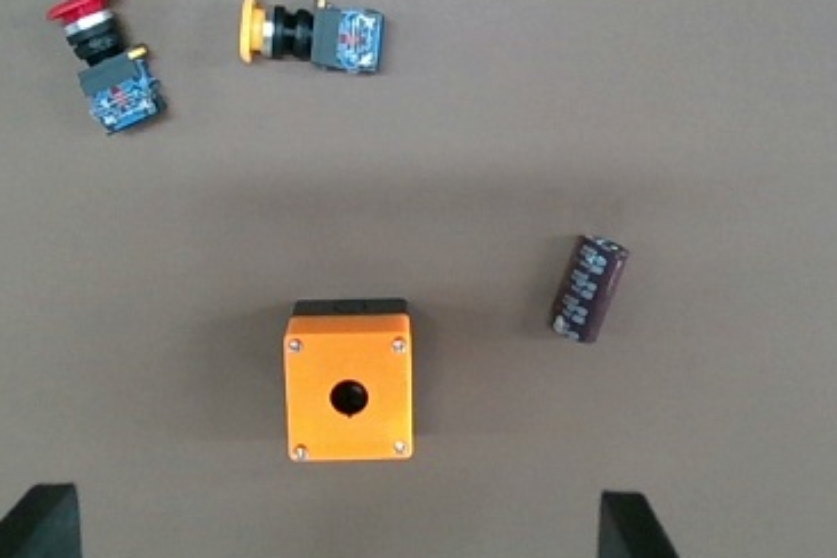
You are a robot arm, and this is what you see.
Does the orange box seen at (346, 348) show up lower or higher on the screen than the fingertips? The orange box seen at (346, 348) is higher in the picture.
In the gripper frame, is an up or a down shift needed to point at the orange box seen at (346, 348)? Move down.
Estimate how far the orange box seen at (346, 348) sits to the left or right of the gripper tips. 2.0 centimeters left or so.
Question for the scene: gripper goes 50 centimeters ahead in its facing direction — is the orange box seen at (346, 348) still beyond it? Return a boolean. False
